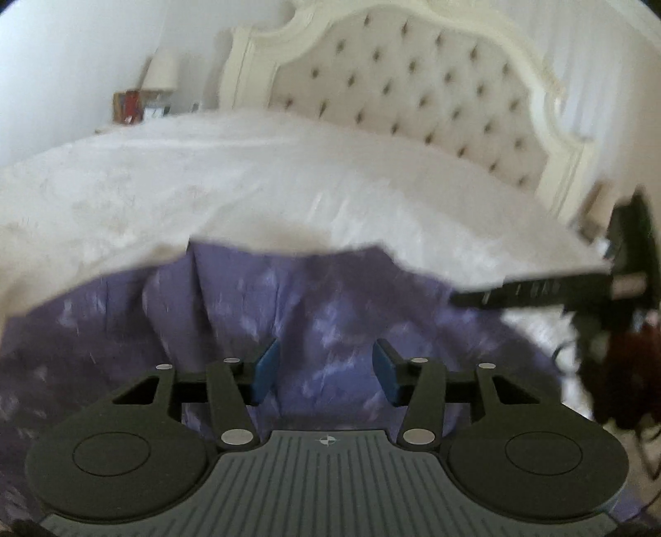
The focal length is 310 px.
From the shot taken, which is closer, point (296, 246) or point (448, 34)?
point (296, 246)

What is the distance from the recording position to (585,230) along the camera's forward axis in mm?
1138

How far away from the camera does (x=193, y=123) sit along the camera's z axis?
2.714ft

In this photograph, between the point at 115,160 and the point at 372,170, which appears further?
the point at 372,170

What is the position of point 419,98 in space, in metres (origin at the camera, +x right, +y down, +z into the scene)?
(0.363, -0.711, 1.048)

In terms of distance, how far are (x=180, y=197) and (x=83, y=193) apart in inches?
6.33

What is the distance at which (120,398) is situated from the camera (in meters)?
0.070

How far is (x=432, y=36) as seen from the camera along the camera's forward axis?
0.903m

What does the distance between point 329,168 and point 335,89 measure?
64.9 cm

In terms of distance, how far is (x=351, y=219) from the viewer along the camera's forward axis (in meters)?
0.498

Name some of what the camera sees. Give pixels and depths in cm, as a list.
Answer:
- cream button-tufted headboard (413, 95): 104.8 cm

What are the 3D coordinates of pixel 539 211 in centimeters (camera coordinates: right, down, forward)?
(75.7, -23.2, 89.6)

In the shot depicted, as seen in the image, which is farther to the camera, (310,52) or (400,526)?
(310,52)

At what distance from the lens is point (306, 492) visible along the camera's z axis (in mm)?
46

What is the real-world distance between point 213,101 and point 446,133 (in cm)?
112.7

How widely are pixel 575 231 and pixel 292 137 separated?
138.1 centimetres

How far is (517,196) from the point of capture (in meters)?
0.939

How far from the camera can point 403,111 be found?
1.089 meters
